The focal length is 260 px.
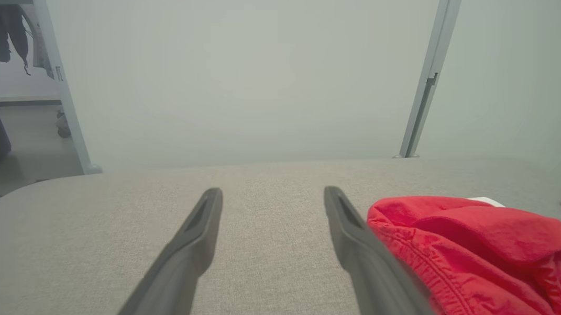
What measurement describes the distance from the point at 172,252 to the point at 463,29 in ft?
3.17

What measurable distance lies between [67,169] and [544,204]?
1727 millimetres

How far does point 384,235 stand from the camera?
228 millimetres

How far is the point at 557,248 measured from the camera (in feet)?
0.64

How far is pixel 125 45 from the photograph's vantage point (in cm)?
62.6

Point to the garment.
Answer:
[487,259]

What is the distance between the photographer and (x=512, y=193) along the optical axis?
39.7 centimetres

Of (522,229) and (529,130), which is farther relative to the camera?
(529,130)

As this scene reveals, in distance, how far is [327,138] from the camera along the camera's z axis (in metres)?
0.82

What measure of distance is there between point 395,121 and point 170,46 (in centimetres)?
68.6

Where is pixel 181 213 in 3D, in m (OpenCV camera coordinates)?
(-0.123, 0.070, 0.315)

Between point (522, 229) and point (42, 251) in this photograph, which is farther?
point (42, 251)

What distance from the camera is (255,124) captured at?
0.76m

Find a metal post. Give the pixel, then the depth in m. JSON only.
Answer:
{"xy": [427, 81], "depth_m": 0.802}

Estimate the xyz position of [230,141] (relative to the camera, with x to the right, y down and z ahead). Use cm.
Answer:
(-14.6, -4.7, 76.9)

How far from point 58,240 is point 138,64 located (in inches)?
20.15

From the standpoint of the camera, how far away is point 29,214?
314mm

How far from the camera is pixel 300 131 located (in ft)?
2.60

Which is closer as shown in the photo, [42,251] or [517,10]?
[42,251]
